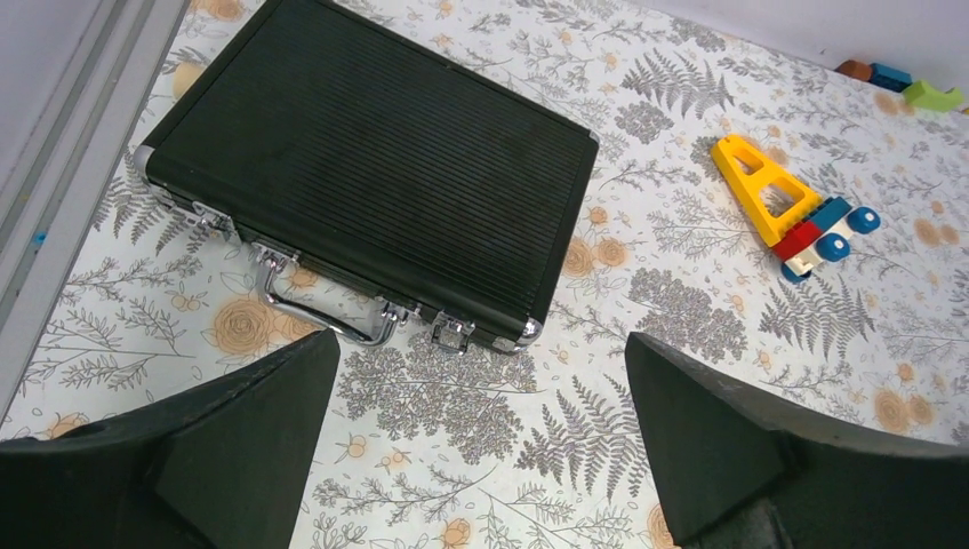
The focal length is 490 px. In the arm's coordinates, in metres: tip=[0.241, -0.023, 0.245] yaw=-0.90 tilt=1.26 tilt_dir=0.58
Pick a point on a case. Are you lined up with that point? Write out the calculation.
Case: pixel (337, 149)
Going straight down, the gripper lands at: (396, 420)
Error right in the picture ~ -0.061 m
Error up in the picture ~ 0.180 m
Picture right, in the arm's axes = (cos(yaw), sin(yaw)) = (cos(-0.90), sin(-0.90)) = (0.622, -0.783)
Picture up, in the arm's axes = (-sin(yaw), cos(yaw)) = (0.783, 0.622)
Move = error right * picture right + error up * picture up = -0.061 * (0.622, -0.783) + 0.180 * (0.783, 0.622) = (0.103, 0.160) m
Goal = tip + move = (0.241, -0.023) + (0.103, 0.160) = (0.344, 0.137) m
Distance to move = sqrt(0.103**2 + 0.160**2) = 0.190 m
Lined up (within 0.02 m)? 0.190 >= 0.02, so no
